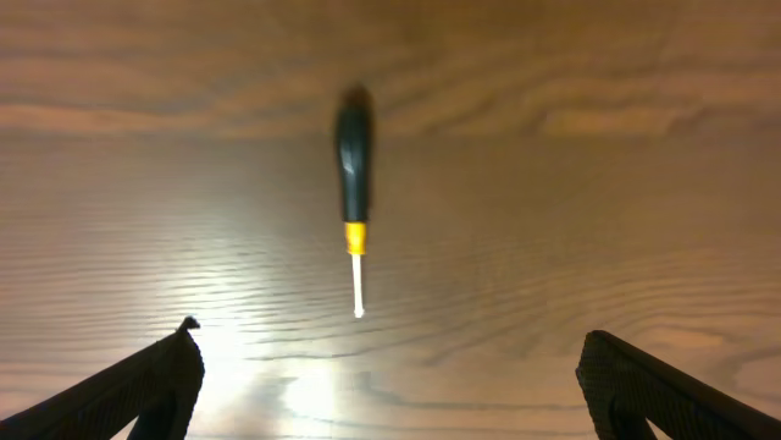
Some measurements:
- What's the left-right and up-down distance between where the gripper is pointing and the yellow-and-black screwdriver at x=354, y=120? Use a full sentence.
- The planar move that aligns the end effector with the yellow-and-black screwdriver at x=354, y=120 is 0.8 inches to the left and 1.0 inches up.
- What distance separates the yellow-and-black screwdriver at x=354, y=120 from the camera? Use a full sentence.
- The camera is separated from the yellow-and-black screwdriver at x=354, y=120 by 9.7 inches.
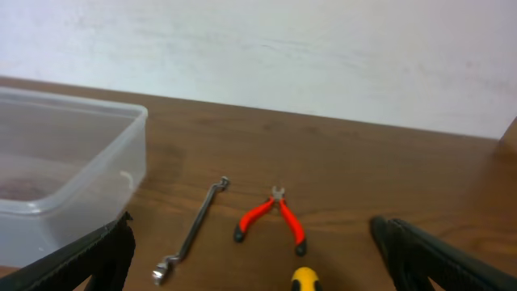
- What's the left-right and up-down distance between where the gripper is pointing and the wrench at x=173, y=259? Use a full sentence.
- The planar move that aligns the end effector with the wrench at x=173, y=259 is 3.3 inches to the left and 5.7 inches down.
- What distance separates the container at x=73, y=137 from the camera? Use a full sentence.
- The camera is separated from the container at x=73, y=137 by 14.1 inches.
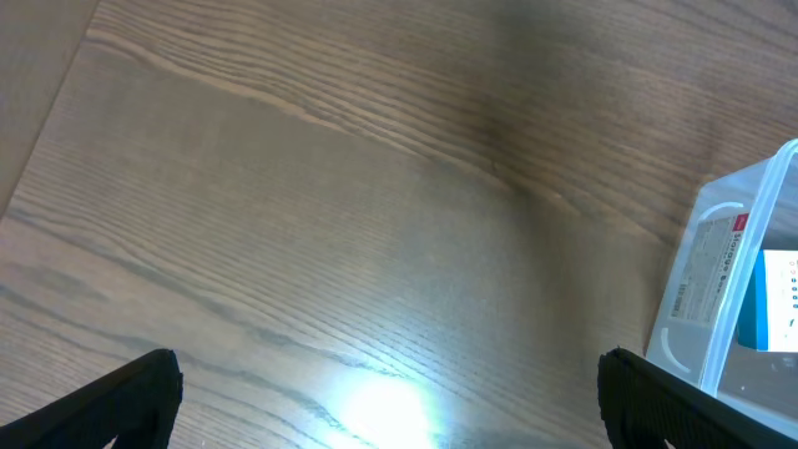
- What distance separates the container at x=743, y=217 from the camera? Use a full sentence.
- The camera is separated from the container at x=743, y=217 by 11.1 inches.
